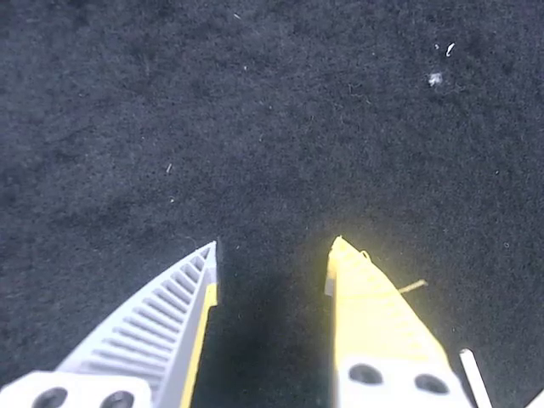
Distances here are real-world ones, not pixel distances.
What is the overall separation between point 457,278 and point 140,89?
15.6cm

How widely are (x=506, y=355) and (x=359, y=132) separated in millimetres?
127

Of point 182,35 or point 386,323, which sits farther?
point 182,35

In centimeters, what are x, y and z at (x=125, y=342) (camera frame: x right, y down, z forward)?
(-3.0, 3.2, 8.6)

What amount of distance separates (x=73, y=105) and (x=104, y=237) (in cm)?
4.5

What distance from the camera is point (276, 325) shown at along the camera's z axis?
0.148m

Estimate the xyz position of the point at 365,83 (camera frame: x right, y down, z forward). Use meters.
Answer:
(0.044, -0.049, 0.165)

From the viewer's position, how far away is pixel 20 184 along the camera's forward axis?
0.124m

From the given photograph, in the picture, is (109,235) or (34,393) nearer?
(34,393)

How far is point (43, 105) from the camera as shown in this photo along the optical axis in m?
0.127

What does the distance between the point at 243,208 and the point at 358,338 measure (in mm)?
71

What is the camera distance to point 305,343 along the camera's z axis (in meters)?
0.152

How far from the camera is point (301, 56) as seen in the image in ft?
0.511

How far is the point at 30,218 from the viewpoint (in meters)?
0.124

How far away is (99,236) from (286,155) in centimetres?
7.4

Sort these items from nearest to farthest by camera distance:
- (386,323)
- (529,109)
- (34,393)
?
(34,393)
(386,323)
(529,109)

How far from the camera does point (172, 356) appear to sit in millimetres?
83

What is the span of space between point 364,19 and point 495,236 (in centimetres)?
11.7

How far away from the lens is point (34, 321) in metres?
0.123

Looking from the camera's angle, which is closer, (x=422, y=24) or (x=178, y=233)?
(x=178, y=233)

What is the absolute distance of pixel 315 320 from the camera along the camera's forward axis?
154 mm

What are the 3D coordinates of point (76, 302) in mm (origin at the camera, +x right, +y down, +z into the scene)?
(-61, 34, 127)

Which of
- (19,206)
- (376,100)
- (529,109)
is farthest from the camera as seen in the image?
(529,109)
